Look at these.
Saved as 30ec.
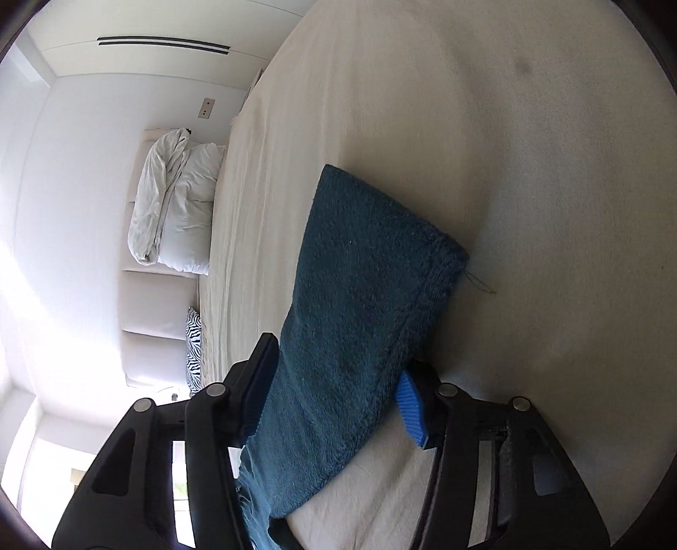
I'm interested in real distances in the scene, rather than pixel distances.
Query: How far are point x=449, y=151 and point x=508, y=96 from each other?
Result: 38mm
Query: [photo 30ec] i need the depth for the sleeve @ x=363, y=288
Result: 121mm
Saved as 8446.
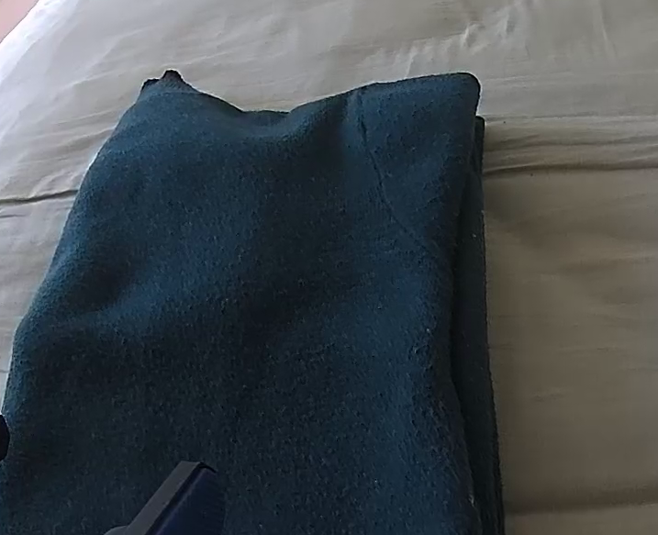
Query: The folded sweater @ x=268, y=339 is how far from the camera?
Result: 218mm
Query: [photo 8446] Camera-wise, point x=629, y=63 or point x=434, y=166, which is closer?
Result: point x=434, y=166
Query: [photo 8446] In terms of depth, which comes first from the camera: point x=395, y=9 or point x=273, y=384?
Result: point x=273, y=384
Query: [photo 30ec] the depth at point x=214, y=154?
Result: 1025mm
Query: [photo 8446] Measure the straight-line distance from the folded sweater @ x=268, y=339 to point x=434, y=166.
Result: 101mm
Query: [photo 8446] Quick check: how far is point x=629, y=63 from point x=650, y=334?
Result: 198mm
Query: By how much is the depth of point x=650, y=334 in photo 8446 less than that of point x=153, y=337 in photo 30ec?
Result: 1402mm
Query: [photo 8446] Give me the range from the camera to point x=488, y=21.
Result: 374mm
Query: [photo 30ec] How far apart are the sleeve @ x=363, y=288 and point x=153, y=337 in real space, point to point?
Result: 2058mm
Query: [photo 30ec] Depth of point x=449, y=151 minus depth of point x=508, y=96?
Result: 29mm
